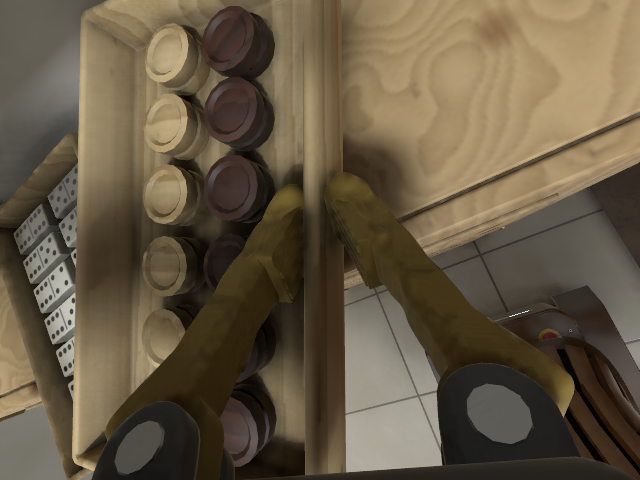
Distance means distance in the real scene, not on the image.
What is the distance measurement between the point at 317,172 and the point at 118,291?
0.14 m

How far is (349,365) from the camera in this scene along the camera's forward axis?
1.17 metres

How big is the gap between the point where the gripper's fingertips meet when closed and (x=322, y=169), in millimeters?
18

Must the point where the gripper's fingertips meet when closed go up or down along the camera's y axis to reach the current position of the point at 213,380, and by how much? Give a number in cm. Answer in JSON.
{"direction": "down", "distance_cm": 4.8}

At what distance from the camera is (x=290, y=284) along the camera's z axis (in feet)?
0.36

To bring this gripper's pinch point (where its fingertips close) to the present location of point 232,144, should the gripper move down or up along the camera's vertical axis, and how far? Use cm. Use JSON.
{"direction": "up", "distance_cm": 3.1}

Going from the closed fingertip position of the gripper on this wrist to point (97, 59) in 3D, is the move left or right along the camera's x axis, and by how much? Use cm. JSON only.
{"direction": "left", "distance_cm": 12.2}

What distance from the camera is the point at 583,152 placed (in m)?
0.16

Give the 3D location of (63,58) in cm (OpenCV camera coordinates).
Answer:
(-18.0, -12.7, 22.8)

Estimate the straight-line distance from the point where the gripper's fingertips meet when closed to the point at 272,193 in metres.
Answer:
0.03

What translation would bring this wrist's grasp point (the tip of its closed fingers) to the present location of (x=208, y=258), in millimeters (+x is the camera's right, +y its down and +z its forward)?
(-53, 22, 14)

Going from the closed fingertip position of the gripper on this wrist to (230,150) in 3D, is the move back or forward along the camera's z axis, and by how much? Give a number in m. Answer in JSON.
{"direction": "forward", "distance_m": 0.033}

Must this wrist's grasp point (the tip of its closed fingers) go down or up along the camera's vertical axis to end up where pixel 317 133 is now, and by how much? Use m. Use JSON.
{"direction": "up", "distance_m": 0.026}

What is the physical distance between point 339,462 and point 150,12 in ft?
0.76

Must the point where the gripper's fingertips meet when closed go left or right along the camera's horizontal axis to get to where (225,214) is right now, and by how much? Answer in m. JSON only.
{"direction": "left", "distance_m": 0.044}

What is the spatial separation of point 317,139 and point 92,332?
0.15m

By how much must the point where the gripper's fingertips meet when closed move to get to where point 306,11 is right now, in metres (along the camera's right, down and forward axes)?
(-0.006, -0.071, -0.016)

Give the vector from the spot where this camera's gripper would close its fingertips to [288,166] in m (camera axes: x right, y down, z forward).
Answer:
(-0.016, -0.022, 0.019)

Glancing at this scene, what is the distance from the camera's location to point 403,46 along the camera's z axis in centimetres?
19.8

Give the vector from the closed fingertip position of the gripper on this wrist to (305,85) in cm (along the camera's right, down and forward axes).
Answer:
(-0.7, -4.3, -1.6)
